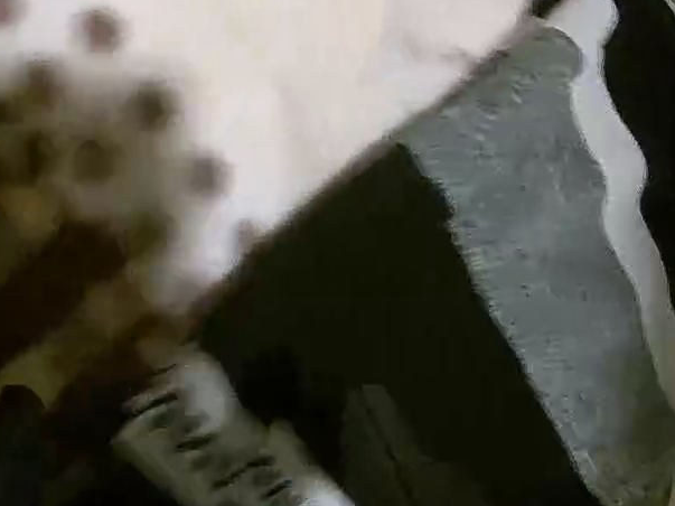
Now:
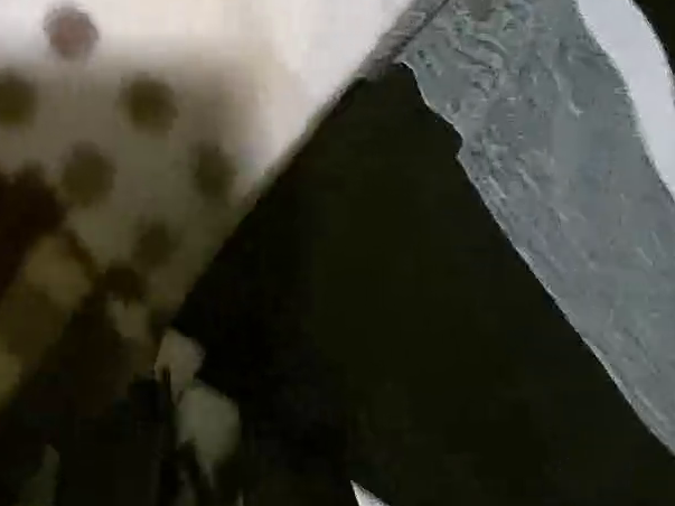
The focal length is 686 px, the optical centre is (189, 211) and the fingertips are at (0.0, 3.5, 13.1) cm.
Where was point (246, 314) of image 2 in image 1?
[259, 337]
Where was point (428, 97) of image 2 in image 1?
[428, 172]
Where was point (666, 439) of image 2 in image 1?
[602, 498]
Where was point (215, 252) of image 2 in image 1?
[234, 283]
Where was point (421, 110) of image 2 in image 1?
[421, 181]
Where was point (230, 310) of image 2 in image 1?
[244, 332]
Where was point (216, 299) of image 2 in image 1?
[233, 321]
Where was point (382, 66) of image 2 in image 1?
[391, 145]
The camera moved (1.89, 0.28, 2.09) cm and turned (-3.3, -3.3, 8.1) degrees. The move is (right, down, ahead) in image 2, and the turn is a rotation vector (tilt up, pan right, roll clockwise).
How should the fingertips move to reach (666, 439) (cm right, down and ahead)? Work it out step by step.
Same point in image 1: (602, 498)
Lens distortion: too large to triangulate
Depth by eye ≈ 19.9 cm
Right of the camera ≈ 17.8 cm
Down from the camera ≈ 8.5 cm
From the fingertips = (right, down, depth) - fingertips = (17.8, 8.5, 19.9) - (0.0, 3.5, 13.1) = (17.8, 5.0, 6.8) cm
Between the fingers? no
